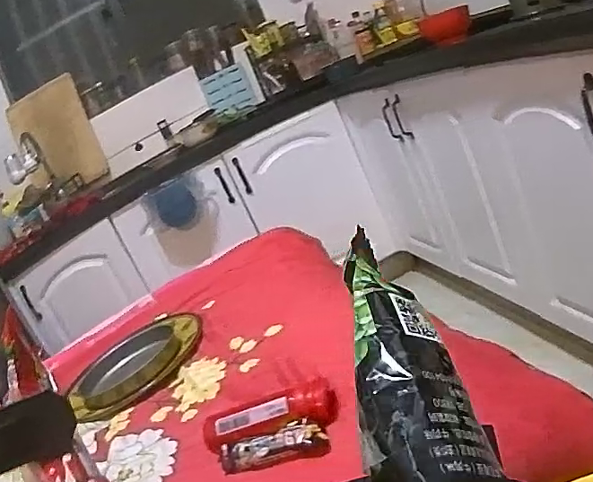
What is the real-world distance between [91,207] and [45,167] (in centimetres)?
46.7

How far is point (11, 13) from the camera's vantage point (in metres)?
2.190

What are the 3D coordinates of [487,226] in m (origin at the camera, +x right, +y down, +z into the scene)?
(0.436, -0.037, 1.213)

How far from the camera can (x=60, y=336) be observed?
5.681 feet

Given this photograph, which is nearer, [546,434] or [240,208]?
[546,434]

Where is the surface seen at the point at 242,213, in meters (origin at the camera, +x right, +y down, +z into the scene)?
(-0.178, -0.092, 1.800)

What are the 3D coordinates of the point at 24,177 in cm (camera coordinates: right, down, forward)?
(-100.4, -25.0, 182.8)

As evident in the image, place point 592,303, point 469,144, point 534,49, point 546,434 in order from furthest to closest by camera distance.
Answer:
1. point 469,144
2. point 592,303
3. point 534,49
4. point 546,434

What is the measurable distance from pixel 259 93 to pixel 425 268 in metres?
1.029

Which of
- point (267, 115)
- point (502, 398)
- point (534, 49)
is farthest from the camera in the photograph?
point (267, 115)

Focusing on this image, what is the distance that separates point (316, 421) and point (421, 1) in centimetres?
199.6

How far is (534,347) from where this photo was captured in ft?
3.969

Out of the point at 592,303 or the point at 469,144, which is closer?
the point at 592,303

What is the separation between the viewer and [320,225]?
1.856 m

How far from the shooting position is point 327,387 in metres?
0.365

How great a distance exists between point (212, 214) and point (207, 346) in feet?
4.125

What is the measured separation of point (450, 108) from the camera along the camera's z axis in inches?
44.15

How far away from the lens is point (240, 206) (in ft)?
5.895

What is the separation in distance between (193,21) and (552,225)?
187.1 cm

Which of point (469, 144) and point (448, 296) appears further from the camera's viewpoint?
point (448, 296)

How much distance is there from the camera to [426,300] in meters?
1.694

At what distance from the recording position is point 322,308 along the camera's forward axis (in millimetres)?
505

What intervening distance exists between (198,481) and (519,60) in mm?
776
